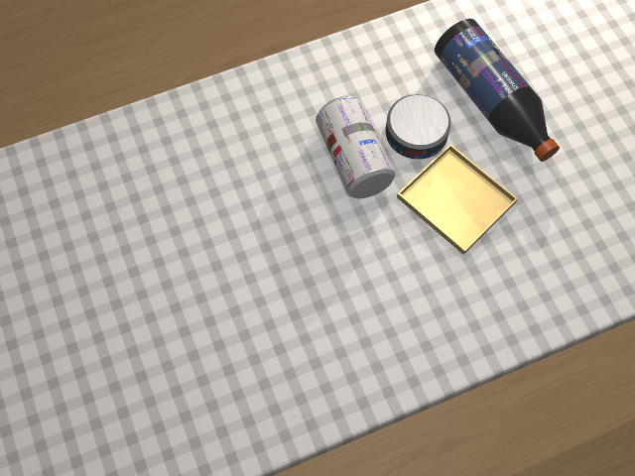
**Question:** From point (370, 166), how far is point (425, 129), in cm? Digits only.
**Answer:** 11

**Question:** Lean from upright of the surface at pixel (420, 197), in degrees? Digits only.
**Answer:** 90

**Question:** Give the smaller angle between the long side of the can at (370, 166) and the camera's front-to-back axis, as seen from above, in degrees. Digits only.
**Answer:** 21

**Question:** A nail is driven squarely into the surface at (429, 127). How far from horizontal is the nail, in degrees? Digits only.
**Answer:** 90

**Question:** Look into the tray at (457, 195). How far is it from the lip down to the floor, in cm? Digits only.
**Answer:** 1

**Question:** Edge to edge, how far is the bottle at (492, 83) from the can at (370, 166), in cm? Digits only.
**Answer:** 13

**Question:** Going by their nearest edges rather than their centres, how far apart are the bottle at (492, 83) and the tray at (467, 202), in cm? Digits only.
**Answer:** 5

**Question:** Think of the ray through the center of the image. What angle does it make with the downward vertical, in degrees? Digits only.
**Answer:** 24

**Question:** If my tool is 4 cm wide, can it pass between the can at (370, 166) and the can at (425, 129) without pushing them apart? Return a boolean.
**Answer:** false

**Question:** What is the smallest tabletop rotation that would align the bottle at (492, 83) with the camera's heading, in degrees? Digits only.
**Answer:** 31

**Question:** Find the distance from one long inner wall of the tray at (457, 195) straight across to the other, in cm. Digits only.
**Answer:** 10

